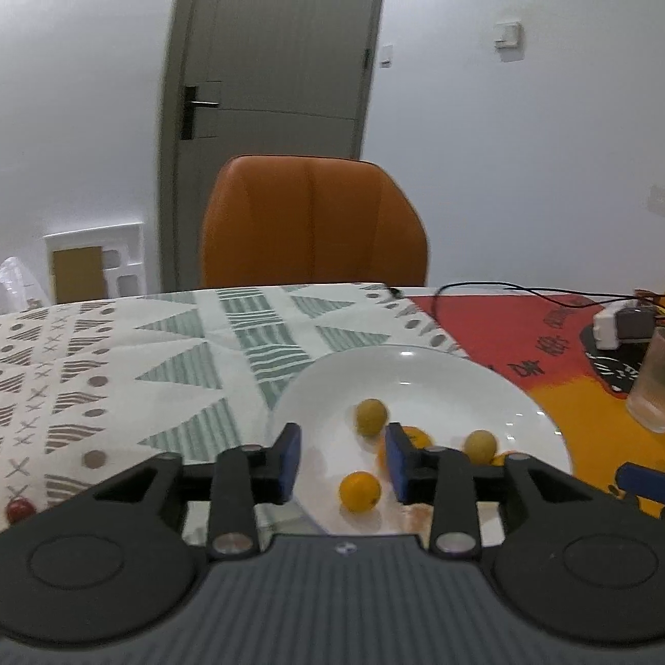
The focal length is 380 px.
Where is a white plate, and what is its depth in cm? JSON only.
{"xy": [440, 393], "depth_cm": 31.1}
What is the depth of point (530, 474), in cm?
8.7
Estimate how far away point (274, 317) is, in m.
0.419
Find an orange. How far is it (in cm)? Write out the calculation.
Pixel: (361, 490)
Edges: (338, 492), (380, 492)
Apparent span = 380 - 338 = 42 px
Physical span ≈ 2.4 cm
Distance = focal length · physical span / apparent span = 380 · 2.4 / 42 = 21.7 cm
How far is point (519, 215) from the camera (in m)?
0.889
